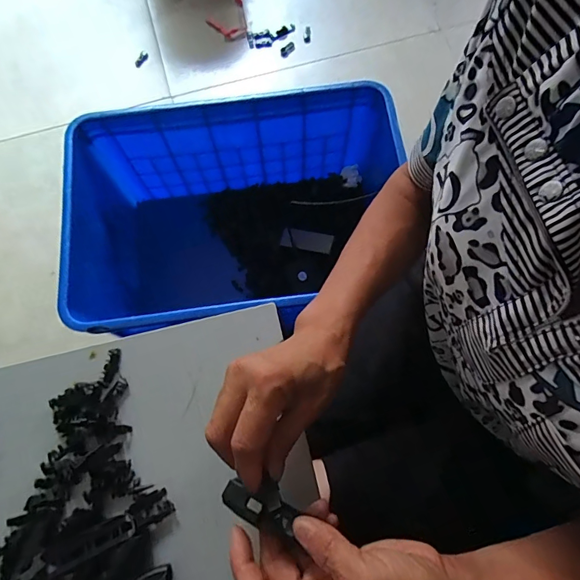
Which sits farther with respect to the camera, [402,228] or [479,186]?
[402,228]

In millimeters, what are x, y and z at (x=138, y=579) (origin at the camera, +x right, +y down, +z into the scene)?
(-115, 220, 312)

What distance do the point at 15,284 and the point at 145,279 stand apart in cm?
39.0

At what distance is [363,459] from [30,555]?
0.318 metres

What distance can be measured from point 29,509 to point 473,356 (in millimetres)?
372

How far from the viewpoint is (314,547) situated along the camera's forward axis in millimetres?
251

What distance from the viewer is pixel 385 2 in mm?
1226

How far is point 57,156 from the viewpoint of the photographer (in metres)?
1.114

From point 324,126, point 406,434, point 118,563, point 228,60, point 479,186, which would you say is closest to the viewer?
point 479,186

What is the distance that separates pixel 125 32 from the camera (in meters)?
1.193

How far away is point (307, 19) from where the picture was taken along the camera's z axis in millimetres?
1237

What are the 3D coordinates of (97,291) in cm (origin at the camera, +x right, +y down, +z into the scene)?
(-39.3, 0.2, 84.0)

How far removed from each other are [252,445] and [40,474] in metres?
0.219

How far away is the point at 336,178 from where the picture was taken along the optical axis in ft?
3.329

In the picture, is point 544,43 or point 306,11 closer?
point 544,43

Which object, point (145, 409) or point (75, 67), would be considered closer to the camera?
point (145, 409)

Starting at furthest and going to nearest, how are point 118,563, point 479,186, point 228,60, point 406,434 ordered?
point 228,60 → point 406,434 → point 118,563 → point 479,186

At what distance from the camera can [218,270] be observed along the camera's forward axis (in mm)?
973

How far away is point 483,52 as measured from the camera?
243 millimetres

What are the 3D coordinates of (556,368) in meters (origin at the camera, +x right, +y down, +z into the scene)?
(0.147, 0.043, 0.226)

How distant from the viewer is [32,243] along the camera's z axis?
3.478ft

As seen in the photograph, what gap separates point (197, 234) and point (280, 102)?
0.355m

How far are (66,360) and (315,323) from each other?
23.8 cm
